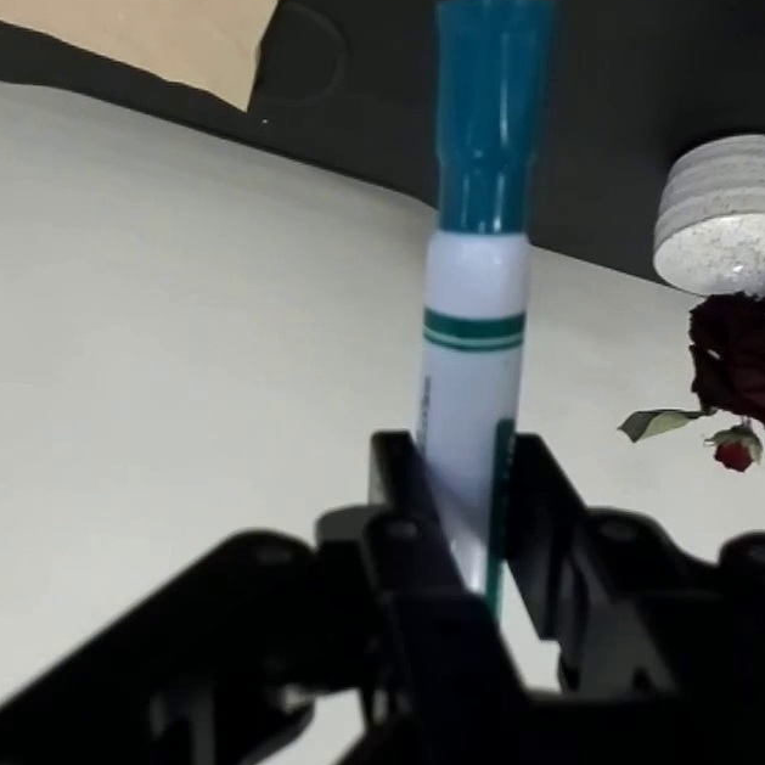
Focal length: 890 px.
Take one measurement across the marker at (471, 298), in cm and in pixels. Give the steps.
Actual span ≈ 1.6 cm
Edge pixels: (425, 294), (525, 304)
Span in the image = √((525 − 425)² + (304 − 294)²) = 100 px
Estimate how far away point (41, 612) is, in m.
0.53
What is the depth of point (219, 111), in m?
0.47
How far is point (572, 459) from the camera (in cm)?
63.9
